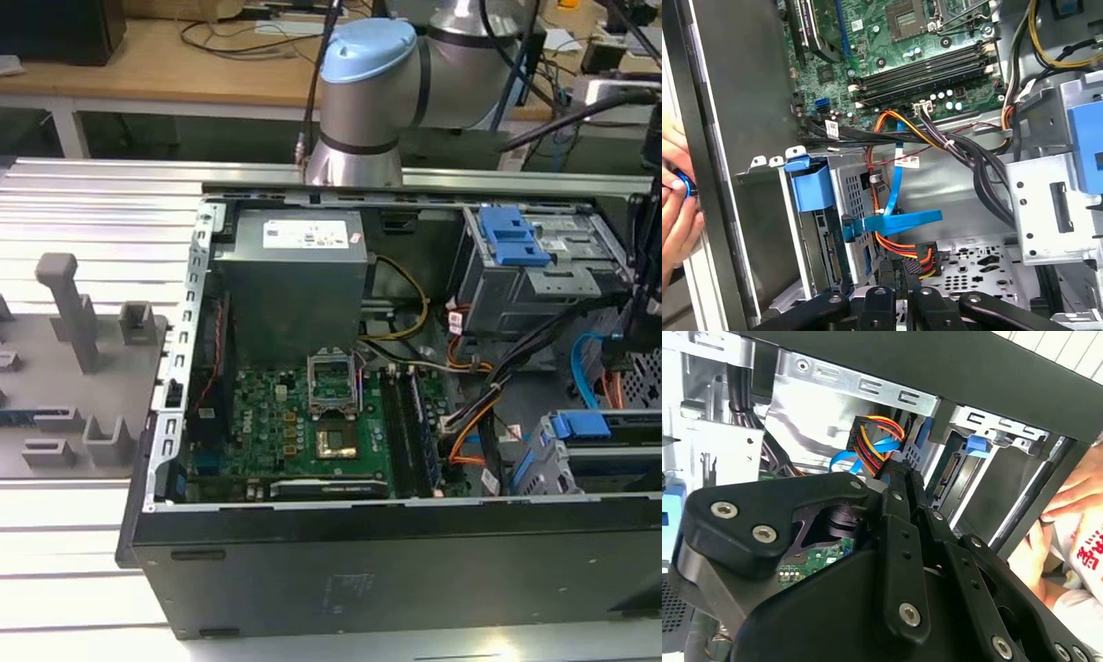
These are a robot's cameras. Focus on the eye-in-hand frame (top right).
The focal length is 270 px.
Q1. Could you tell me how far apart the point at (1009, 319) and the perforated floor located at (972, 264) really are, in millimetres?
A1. 187 mm.

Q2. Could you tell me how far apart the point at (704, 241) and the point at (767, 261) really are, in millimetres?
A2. 285 mm.

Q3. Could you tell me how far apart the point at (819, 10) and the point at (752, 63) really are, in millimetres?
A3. 87 mm.

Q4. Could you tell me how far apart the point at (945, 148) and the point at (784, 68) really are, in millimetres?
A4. 227 mm.

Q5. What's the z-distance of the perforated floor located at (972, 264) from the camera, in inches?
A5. 10.5 in.

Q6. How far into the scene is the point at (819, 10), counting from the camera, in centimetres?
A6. 27.3 cm.

